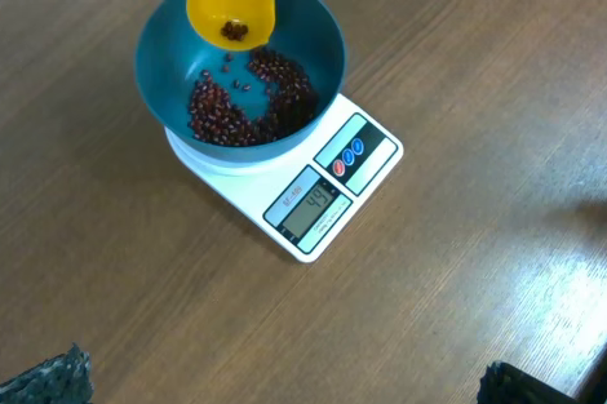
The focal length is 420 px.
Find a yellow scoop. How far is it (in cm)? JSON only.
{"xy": [208, 21], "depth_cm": 31.6}
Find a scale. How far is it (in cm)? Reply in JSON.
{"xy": [300, 192], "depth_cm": 39.1}
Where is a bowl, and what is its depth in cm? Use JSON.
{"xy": [174, 53], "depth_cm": 37.6}
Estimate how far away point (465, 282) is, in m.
0.39
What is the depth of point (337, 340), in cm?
37.5
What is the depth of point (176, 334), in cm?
37.6
